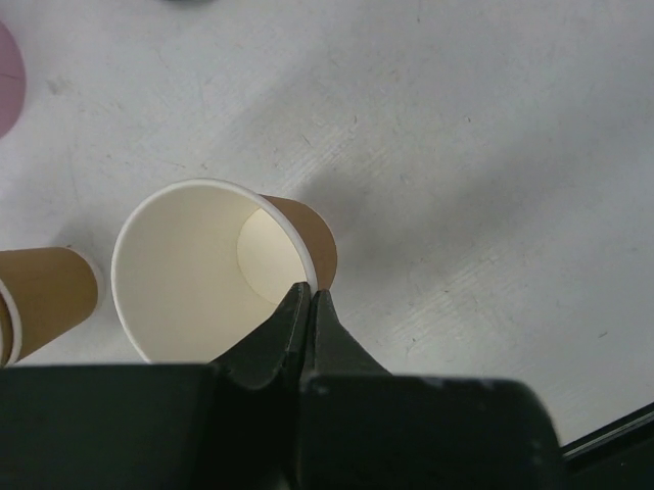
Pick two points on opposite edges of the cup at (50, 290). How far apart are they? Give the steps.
True size ≈ 6.7 cm
Opposite edges: (47, 248), (54, 338)
Size in the image = √((54 - 47)² + (338 - 248)²) = 90 px
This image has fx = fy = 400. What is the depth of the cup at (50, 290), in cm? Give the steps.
Distance = focal length · true size / size in the image = 400 · 6.7 / 90 = 29.8 cm
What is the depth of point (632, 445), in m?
0.270
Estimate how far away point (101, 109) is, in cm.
30.3
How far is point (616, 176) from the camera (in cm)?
24.2
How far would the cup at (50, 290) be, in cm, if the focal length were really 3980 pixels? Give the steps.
Distance = focal length · true size / size in the image = 3980 · 6.7 / 90 = 296.3 cm
